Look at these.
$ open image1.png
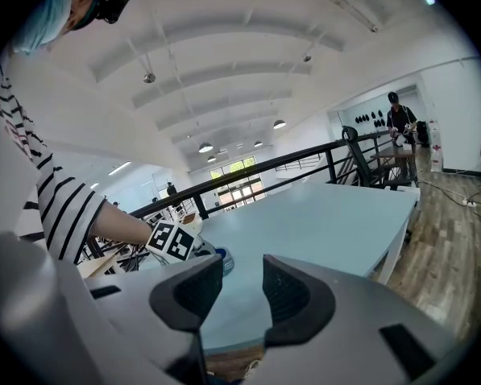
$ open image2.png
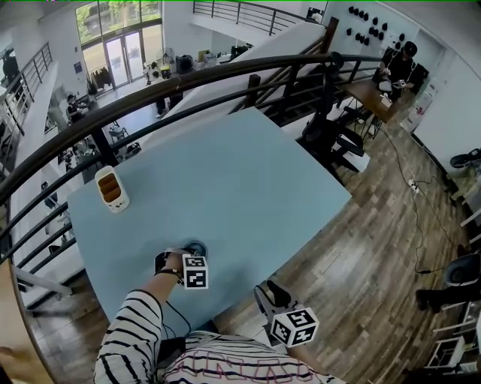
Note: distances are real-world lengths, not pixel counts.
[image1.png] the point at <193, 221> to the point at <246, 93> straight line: 474 cm.
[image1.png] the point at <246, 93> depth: 360 cm.
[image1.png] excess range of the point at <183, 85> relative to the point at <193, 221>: 174 cm.
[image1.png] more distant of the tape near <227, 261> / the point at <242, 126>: The point at <242, 126>.
